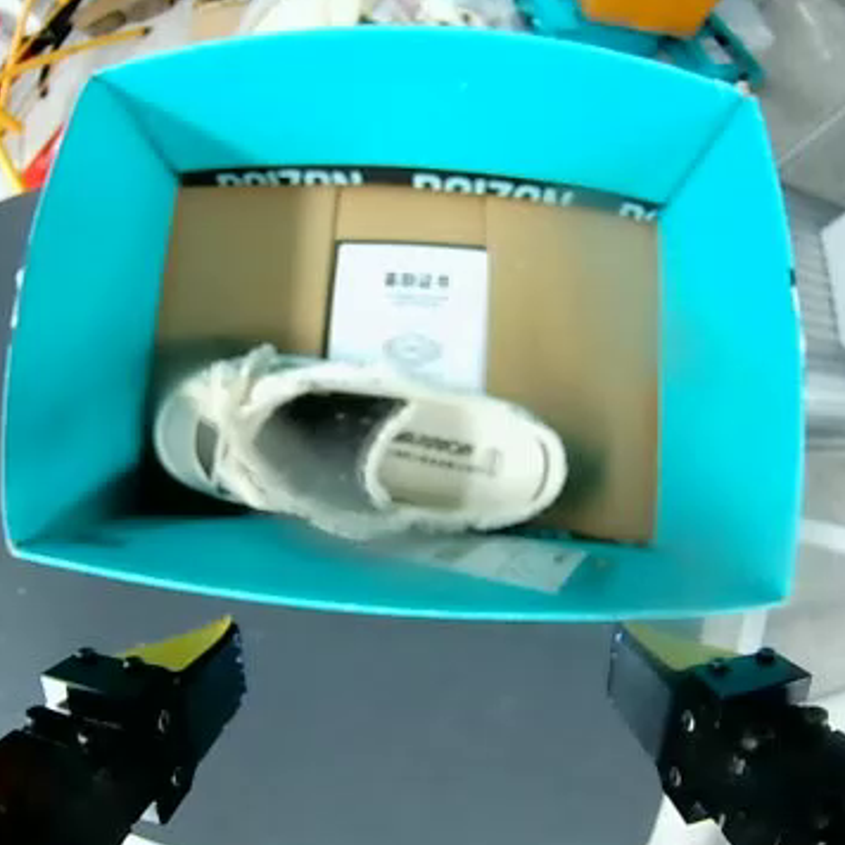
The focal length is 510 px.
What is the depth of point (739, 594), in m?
0.210
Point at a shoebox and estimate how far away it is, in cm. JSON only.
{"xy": [200, 202], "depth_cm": 33.4}
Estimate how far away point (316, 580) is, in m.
0.213
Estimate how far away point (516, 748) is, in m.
0.351
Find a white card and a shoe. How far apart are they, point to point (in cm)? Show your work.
White card: pixel (407, 302), depth ≈ 34.5 cm
Shoe: pixel (352, 449), depth ≈ 28.6 cm
Gap across the image ≈ 10.8 cm
Depth gap = 34.5 - 28.6 = 5.9 cm
Straight-line distance = √(gap across the image² + depth gap²) = √(10.8² + 5.9²) = 12.3 cm
